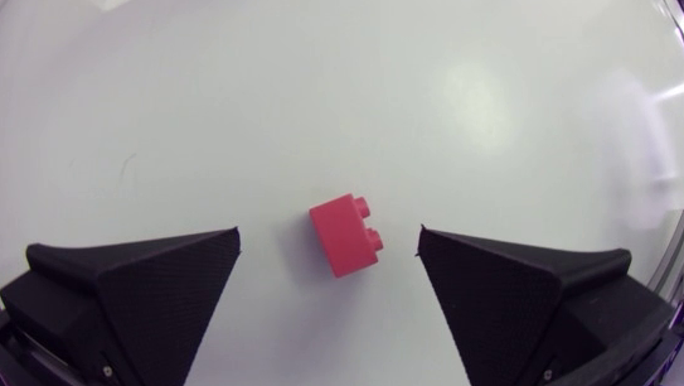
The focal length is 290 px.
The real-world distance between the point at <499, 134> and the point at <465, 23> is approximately 8.0 centimetres.
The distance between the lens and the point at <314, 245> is 14.8 centimetres.
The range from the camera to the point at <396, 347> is 14.7 centimetres.
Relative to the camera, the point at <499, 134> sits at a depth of 15.4 centimetres.
